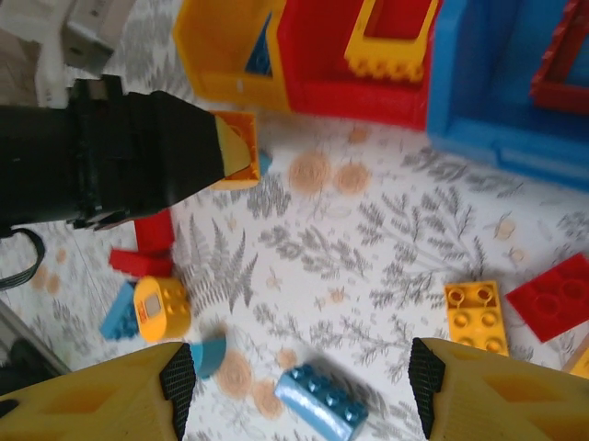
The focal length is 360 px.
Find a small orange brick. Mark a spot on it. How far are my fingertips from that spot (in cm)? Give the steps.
Where the fingertips would meet: at (301, 356), depth ≈ 9.3 cm
Small orange brick: at (476, 318), depth ≈ 22.4 cm
Forward = object depth − fingertip depth = 22.4 − 9.3 = 13.1 cm
Right of the fingertips ≈ 11.1 cm
Down from the fingertips ≈ 2.6 cm
Total distance = √(forward² + right² + down²) = √(13.1² + 11.1² + 2.6²) = 17.4 cm
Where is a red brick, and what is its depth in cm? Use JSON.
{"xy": [552, 299], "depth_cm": 20.5}
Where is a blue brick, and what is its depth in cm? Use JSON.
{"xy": [323, 404], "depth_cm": 24.8}
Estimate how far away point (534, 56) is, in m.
0.25
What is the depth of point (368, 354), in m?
0.27
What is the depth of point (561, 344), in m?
0.22
